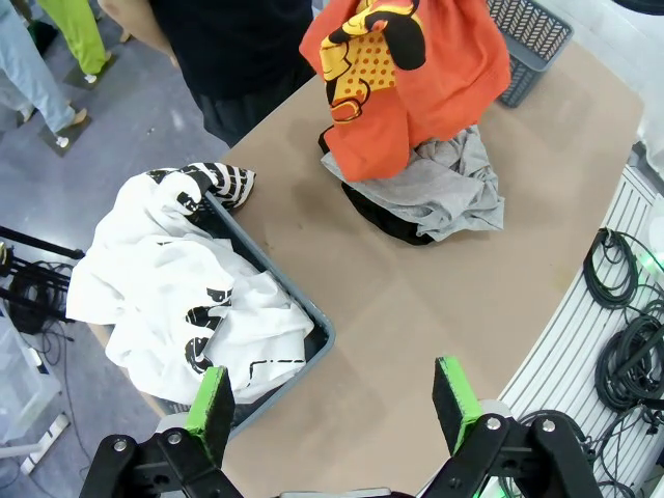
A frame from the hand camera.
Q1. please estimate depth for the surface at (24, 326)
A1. 139.0 centimeters.

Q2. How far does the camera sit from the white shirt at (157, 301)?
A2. 40.1 centimeters.

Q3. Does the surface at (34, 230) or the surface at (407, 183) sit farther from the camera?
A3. The surface at (34, 230).

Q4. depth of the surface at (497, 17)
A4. 67.1 centimeters.

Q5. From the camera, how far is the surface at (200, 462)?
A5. 8.4 centimeters.

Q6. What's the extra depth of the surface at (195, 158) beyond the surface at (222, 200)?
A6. 110.3 centimeters.

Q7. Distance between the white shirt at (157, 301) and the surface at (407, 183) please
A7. 35.9 centimeters.

